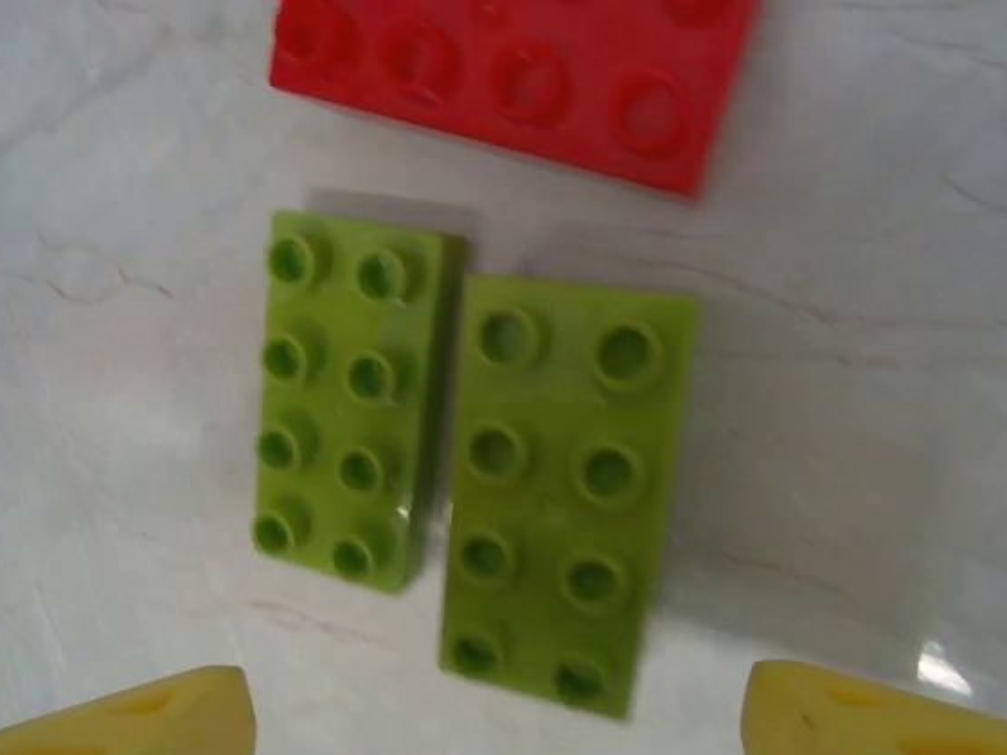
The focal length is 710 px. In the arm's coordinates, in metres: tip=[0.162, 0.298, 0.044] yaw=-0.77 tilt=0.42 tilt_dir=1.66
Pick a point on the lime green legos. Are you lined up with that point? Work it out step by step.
Lime green legos: pixel (569, 495)
Going straight down, the gripper lands at: (528, 645)
Error right in the picture ≈ 0.007 m
Error up in the picture ≈ 0.025 m
Picture right, in the arm's axes = (cos(yaw), sin(yaw)) = (cos(-0.77), sin(-0.77)) = (0.718, -0.696)
Picture up, in the arm's axes = (-sin(yaw), cos(yaw)) = (0.696, 0.718)
Move = error right × picture right + error up × picture up = 0.007 × (0.718, -0.696) + 0.025 × (0.696, 0.718) = (0.022, 0.013) m
Goal = tip + move = (0.162, 0.298) + (0.022, 0.013) = (0.184, 0.311) m
Distance to move = √(0.022² + 0.013²) = 0.026 m
Lined up (within 0.02 m)? 0.026 ≥ 0.02, so no
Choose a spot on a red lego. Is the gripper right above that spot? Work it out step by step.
Red lego: pixel (520, 74)
Going straight down, the gripper lands at: (528, 645)
Error right in the picture ≈ 0.001 m
Error up in the picture ≈ 0.080 m
Picture right, in the arm's axes = (cos(yaw), sin(yaw)) = (cos(-0.77), sin(-0.77)) = (0.718, -0.696)
Picture up, in the arm's axes = (-sin(yaw), cos(yaw)) = (0.696, 0.718)
Move = error right × picture right + error up × picture up = 0.001 × (0.718, -0.696) + 0.080 × (0.696, 0.718) = (0.056, 0.057) m
Goal = tip + move = (0.162, 0.298) + (0.056, 0.057) = (0.218, 0.355) m
Distance to move = √(0.056² + 0.057²) = 0.080 m
Lined up (within 0.02 m)? 0.080 ≥ 0.02, so no
